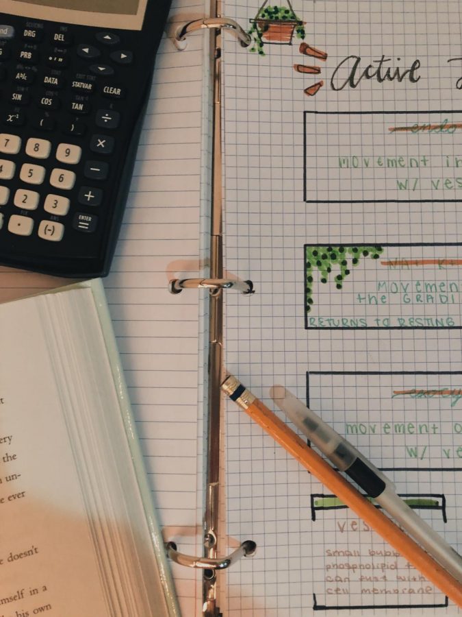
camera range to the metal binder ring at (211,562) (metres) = 0.334
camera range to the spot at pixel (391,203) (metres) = 0.364
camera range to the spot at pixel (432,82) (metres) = 0.372
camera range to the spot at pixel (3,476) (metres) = 0.330
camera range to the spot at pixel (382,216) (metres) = 0.363
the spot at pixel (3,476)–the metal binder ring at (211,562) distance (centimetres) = 8.8
